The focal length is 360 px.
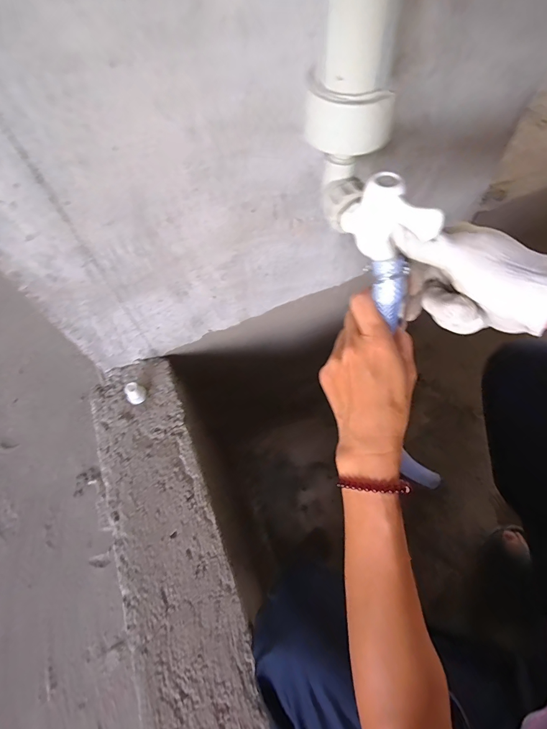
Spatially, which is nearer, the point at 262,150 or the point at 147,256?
the point at 262,150

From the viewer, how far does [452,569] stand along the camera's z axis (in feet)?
2.171

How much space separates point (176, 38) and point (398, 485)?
355 mm

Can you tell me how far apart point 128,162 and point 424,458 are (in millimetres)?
734

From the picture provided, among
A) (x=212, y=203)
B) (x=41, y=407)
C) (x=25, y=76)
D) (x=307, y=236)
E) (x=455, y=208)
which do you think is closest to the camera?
(x=25, y=76)

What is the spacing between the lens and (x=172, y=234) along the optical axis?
37.0 cm

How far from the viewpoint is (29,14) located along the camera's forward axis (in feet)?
0.708

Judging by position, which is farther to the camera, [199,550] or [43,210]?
[199,550]

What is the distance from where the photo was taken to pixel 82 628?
0.621 m

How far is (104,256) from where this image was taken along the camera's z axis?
36.2 centimetres

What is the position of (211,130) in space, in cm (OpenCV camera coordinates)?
(-5.3, -19.9, 30.5)

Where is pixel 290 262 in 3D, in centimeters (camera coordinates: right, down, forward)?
(2.2, -13.4, 47.2)

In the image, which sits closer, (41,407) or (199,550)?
(199,550)

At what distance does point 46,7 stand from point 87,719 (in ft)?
2.859

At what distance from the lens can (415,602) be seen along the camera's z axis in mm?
265

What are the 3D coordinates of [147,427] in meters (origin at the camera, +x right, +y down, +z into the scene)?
(-0.165, 0.082, 0.467)

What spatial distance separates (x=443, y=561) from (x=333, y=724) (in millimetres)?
476

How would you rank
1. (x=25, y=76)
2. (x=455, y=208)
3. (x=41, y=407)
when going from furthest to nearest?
(x=41, y=407) → (x=455, y=208) → (x=25, y=76)

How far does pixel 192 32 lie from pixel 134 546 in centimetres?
46.7

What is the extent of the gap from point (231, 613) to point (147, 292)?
355mm

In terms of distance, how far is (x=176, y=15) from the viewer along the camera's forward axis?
241 millimetres

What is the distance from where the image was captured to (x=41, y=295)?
1.231ft

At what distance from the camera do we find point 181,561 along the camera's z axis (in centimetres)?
38.6
